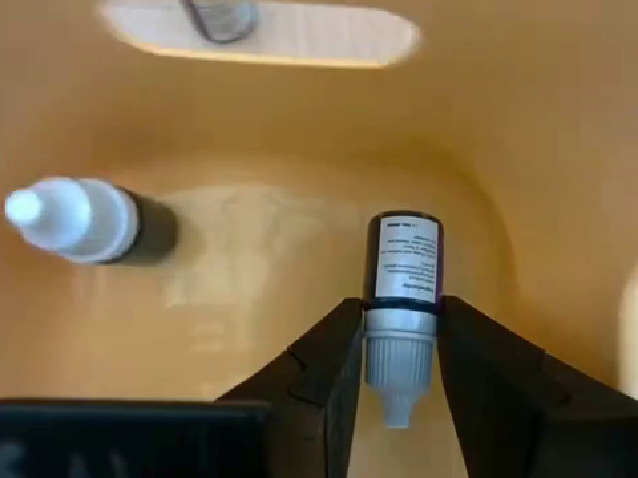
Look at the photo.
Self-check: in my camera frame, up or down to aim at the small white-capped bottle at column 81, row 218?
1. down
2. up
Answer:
2
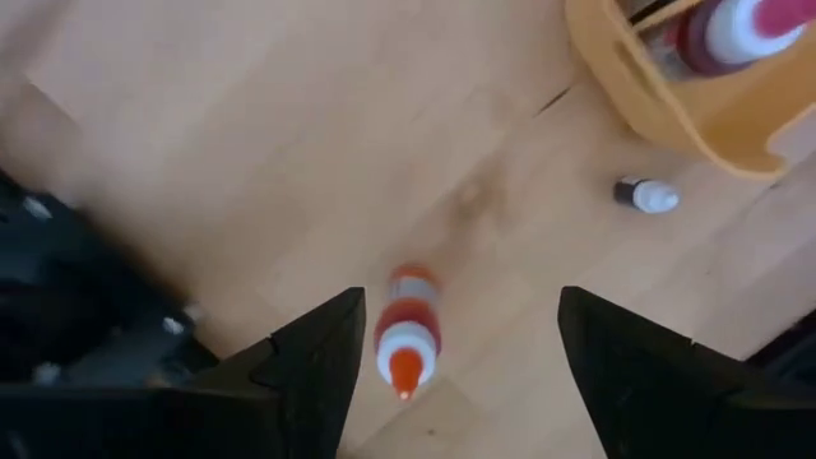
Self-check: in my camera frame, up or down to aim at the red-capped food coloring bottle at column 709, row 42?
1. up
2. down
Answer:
1
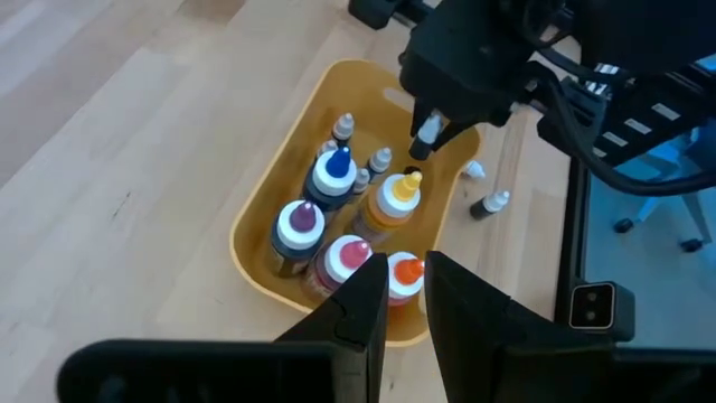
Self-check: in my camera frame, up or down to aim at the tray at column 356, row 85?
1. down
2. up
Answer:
2
